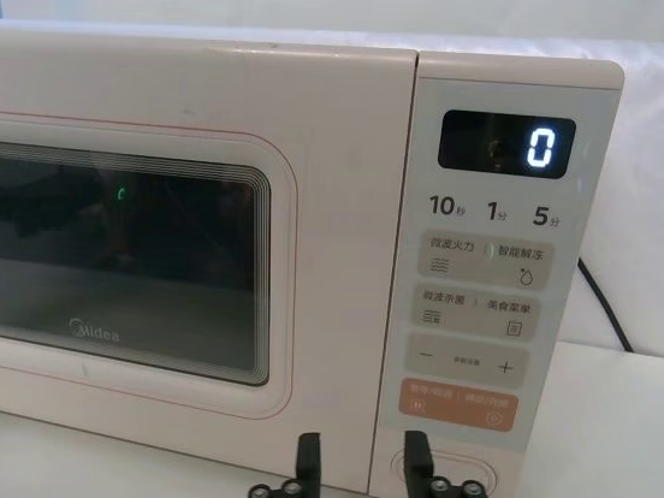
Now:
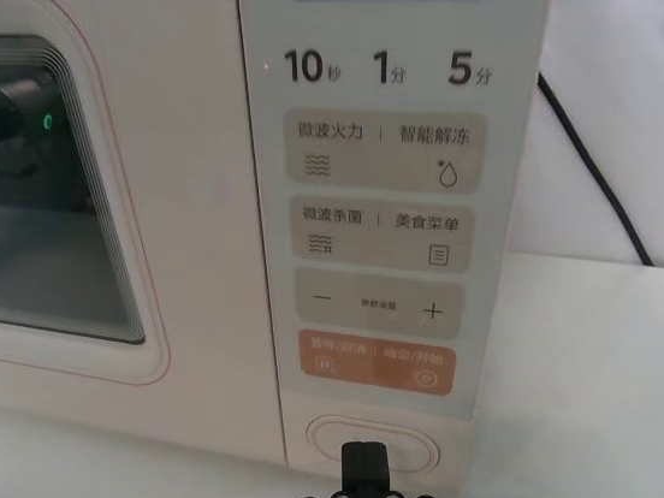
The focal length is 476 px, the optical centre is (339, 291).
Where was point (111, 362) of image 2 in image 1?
[234, 400]
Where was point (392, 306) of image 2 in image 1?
[476, 362]
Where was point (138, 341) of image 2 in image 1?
[259, 383]
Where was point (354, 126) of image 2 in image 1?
[468, 243]
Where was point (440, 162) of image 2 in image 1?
[522, 269]
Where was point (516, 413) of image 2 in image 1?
[537, 464]
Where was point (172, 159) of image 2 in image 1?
[334, 252]
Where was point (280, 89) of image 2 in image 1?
[423, 217]
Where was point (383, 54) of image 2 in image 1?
[494, 204]
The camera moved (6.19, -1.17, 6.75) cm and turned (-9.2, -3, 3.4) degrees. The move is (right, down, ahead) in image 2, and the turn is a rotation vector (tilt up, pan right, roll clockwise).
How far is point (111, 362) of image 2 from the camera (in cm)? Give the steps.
Same point in image 1: (234, 400)
Lens distortion: small
Corrected for the turn = (234, 400) rotated by (9.2, 3, -3.4) degrees = (266, 326)
Shift in x = 266 - 111 = 155 px
Pixels from centre = 266 - 339 = -73 px
Depth = (focal length * move right - pixels from centre * move ahead) / shift = (476 * 6.19 - (-73) * 6.75) / 155 = (2946.44 - (-492.75)) / 155 = 3439.19 / 155 = 22.2 cm
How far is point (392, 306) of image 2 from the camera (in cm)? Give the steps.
Same point in image 1: (476, 362)
Lens distortion: small
Corrected for the turn = (476, 362) rotated by (9.2, 3, -3.4) degrees = (504, 277)
Shift in x = 504 - 392 = 112 px
Pixels from centre = 504 - 339 = 165 px
Depth = (focal length * move right - pixels from centre * move ahead) / shift = (476 * 6.19 - 165 * 6.75) / 112 = (2946.44 - 1113.75) / 112 = 1832.69 / 112 = 16.4 cm
